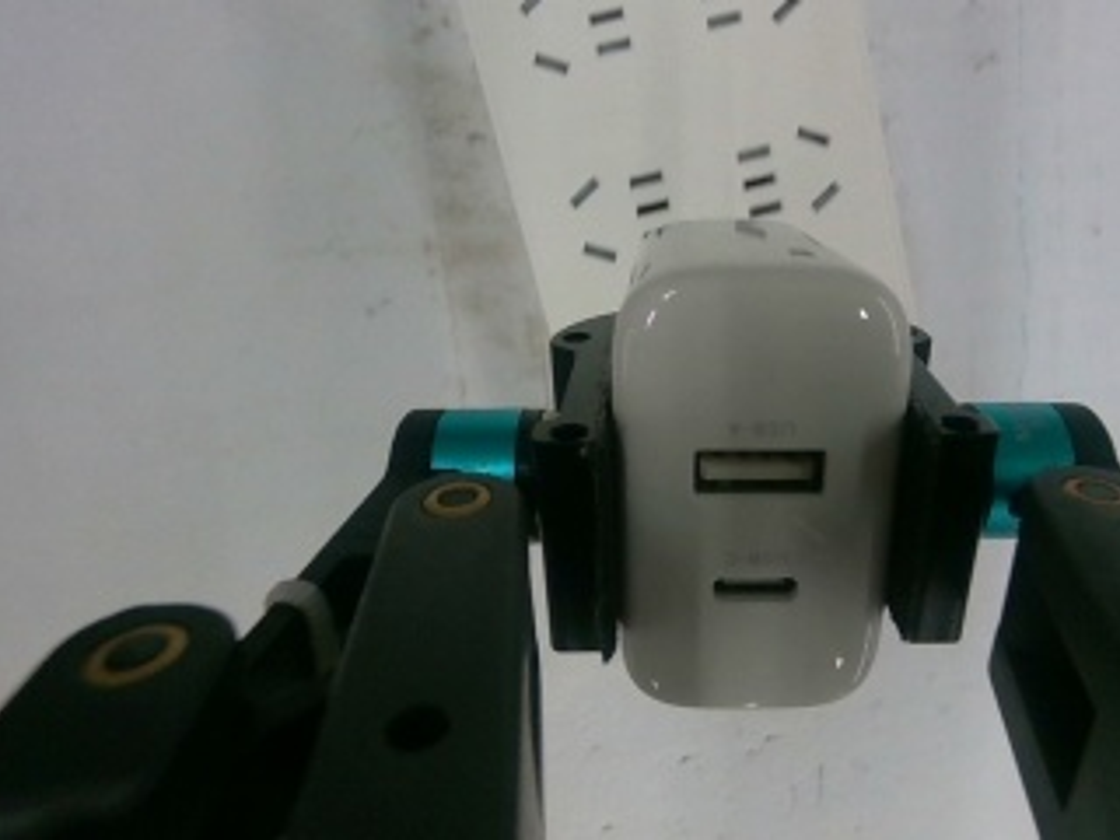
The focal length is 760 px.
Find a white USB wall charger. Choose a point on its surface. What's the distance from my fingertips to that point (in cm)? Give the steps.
Where the fingertips would meet: at (731, 463), depth ≈ 11.2 cm
White USB wall charger: at (761, 358), depth ≈ 8.3 cm
Forward = object depth - fingertip depth = 8.3 - 11.2 = -2.9 cm
Right of the fingertips ≈ 0.1 cm
Down from the fingertips ≈ -1.3 cm
Distance = sqrt(forward^2 + right^2 + down^2) = sqrt((-2.9)^2 + 0.1^2 + (-1.3)^2) = 3.2 cm
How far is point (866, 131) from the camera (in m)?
0.174
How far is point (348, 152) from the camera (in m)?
0.195
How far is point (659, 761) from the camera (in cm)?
23.4
